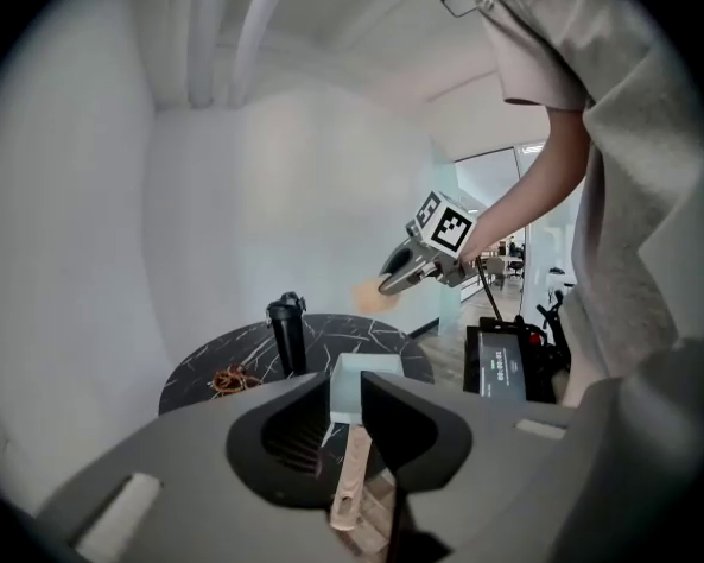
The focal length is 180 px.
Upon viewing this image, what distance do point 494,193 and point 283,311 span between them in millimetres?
3972

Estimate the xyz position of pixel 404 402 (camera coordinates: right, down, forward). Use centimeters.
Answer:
(2.3, 5.3, 6.8)

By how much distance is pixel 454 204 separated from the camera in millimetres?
221

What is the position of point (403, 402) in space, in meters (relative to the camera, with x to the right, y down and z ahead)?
(0.023, 0.053, 0.069)

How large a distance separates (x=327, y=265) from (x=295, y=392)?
3.617ft

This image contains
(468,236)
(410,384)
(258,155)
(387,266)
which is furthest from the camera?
(258,155)

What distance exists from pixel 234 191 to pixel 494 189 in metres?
3.803

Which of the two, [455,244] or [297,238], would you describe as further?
[297,238]

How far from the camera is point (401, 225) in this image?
147.5 centimetres

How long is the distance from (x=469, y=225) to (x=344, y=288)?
1045mm

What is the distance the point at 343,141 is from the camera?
1.119 m

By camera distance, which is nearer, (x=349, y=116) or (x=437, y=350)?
(x=349, y=116)

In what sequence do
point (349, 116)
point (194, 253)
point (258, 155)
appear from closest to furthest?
point (194, 253) < point (258, 155) < point (349, 116)

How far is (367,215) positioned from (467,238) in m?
1.129

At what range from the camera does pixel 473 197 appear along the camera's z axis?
2.695 meters

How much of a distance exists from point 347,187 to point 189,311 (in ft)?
4.127

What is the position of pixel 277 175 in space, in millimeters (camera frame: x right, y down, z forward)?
(-441, -638, 929)

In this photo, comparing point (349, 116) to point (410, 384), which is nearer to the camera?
point (410, 384)

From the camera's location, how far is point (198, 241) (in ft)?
2.489

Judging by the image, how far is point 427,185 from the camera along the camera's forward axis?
163.3 cm

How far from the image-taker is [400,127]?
1396mm

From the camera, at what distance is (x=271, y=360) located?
488 mm

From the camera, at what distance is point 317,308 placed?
1153 mm
